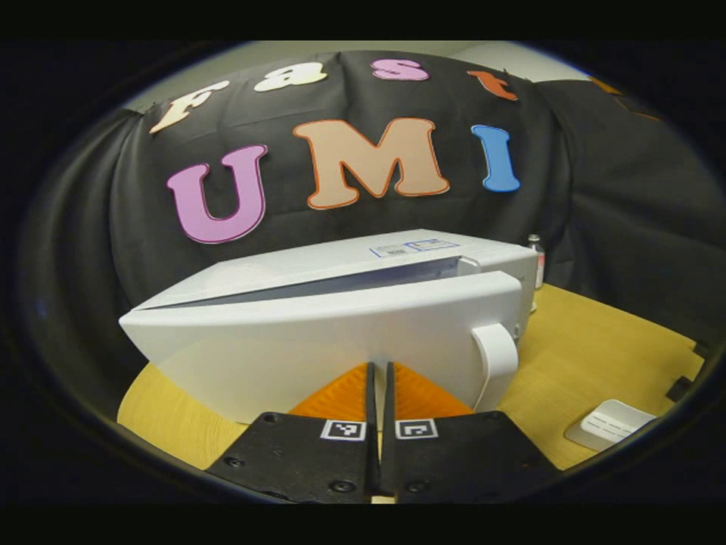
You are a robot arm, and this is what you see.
Question: I'd like to know the distance between the spot at pixel x=333, y=107 and the spot at pixel x=231, y=171. Answer in centimetres. A rough figure will do. Reply in plain English.
Answer: Just about 32 centimeters.

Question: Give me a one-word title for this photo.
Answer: Appliance

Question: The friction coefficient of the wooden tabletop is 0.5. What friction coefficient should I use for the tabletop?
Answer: Use a friction coefficient of 0.5 for the tabletop.

Question: Please tell me the depth of the point at x=321, y=341 as seen from the camera. Answer in centimetres. A rough figure will do. Reply in plain English.
Answer: 13 centimeters from the camera.

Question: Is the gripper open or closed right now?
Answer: Closed, or very nearly

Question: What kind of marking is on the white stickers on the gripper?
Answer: Black and white square fiducial tags

Question: depth of the spot at pixel x=333, y=107
Answer in centimetres. A rough figure will do. Reply in plain English.
Answer: Approximately 49 centimeters.

Question: What's the straight distance from the point at x=321, y=341 over to the spot at pixel x=400, y=462 in centimetres? A rough figure will do. Reply in plain English.
Answer: That's roughly 9 centimeters.

